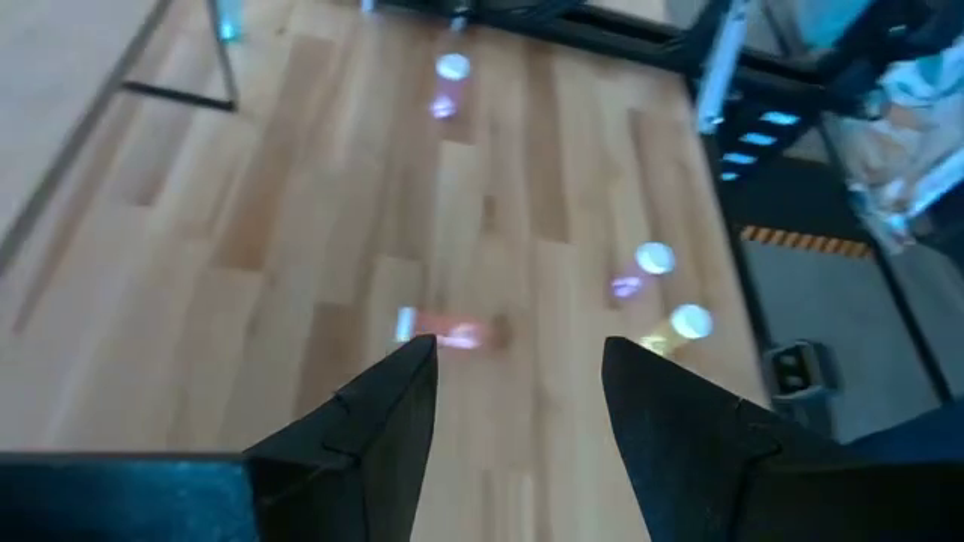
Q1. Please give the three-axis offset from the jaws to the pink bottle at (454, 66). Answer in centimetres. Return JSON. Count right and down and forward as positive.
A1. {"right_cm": -4, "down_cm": -8, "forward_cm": 40}

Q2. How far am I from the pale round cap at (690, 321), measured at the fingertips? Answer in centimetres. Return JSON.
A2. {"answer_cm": 31}

